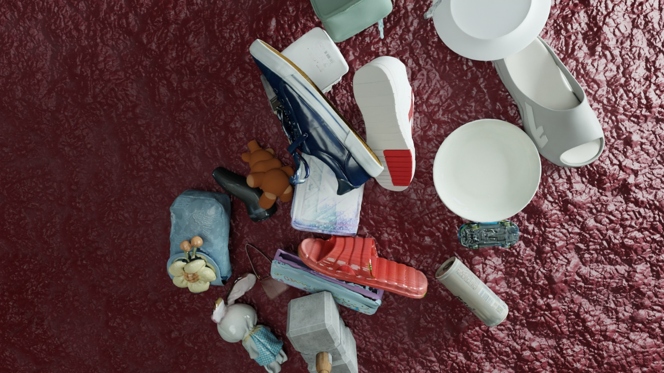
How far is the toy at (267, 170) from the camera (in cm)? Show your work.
Edge pixels: (267, 147), (267, 209)
Real size across the line of sight ≈ 11.3 cm
Apparent size = 209 − 147 = 62 px
Focal length ≈ 480 px
Distance from the camera = focal length × real size / apparent size = 480 × 11.3 / 62 = 87.5 cm
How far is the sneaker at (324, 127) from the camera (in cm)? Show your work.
Edge pixels: (249, 46), (365, 182)
Real size across the line of sight ≈ 29.2 cm
Apparent size = √((365 − 249)² + (182 − 46)²) = 179 px
Distance from the camera = focal length × real size / apparent size = 480 × 29.2 / 179 = 78.3 cm
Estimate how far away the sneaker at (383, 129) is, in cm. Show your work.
Edge pixels: (374, 59), (407, 187)
Real size across the line of sight ≈ 23.1 cm
Apparent size = √((407 − 374)² + (187 − 59)²) = 132 px
Distance from the camera = focal length × real size / apparent size = 480 × 23.1 / 132 = 84.0 cm
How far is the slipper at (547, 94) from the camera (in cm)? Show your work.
Edge pixels: (523, 49), (582, 166)
Real size across the line of sight ≈ 21.8 cm
Apparent size = √((582 − 523)² + (166 − 49)²) = 131 px
Distance from the camera = focal length × real size / apparent size = 480 × 21.8 / 131 = 79.9 cm
